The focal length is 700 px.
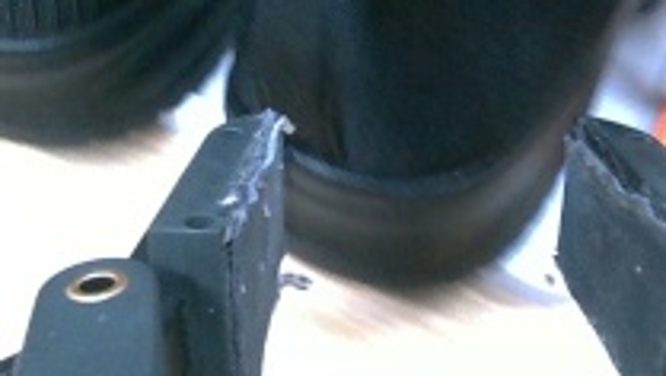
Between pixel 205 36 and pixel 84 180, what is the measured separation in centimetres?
5.7

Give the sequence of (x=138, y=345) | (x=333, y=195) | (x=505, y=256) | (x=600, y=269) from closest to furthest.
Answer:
(x=138, y=345), (x=600, y=269), (x=333, y=195), (x=505, y=256)

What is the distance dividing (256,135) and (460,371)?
0.103 m

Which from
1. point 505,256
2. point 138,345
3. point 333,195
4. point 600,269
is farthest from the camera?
point 505,256

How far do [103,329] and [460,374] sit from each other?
0.420 feet

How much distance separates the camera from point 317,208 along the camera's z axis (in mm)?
155

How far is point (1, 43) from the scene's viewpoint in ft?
0.572

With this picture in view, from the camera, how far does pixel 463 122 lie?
0.144 metres

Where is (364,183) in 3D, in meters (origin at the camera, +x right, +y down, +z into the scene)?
(0.007, -0.001, 0.150)

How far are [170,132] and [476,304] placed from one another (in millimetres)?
108

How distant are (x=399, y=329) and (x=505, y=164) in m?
0.058

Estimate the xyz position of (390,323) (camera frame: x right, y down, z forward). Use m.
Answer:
(0.015, 0.036, 0.185)

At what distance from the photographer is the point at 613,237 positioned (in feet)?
0.291

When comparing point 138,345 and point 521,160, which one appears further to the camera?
point 521,160

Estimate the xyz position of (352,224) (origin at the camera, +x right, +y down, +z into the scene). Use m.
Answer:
(0.005, 0.008, 0.156)

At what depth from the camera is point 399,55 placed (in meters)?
0.135

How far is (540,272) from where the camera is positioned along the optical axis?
180 mm

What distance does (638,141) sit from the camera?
0.093m

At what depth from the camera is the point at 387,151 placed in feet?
0.479

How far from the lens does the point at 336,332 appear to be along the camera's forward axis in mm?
185

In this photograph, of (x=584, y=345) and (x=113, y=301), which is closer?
(x=113, y=301)

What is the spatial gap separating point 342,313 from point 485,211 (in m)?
0.052

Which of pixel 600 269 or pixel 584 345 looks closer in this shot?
pixel 600 269
